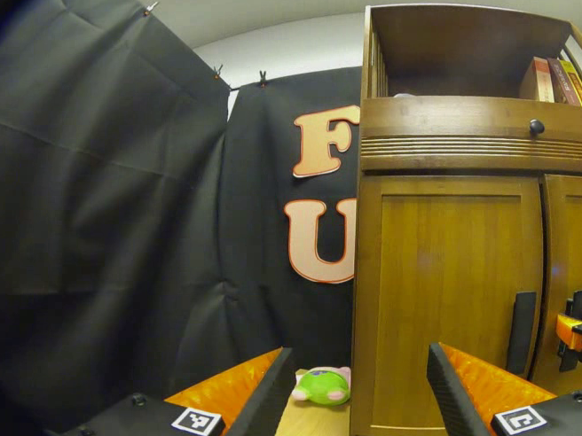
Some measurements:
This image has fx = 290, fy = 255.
the point at (276, 186) vs the point at (468, 141) closest: point at (468, 141)
sensor-to-point at (532, 400) distance (millimeters): 55
spatial distance the point at (532, 400) to the point at (477, 74) (millimeters): 1038
estimated depth of the point at (335, 119) (millimeters): 1027
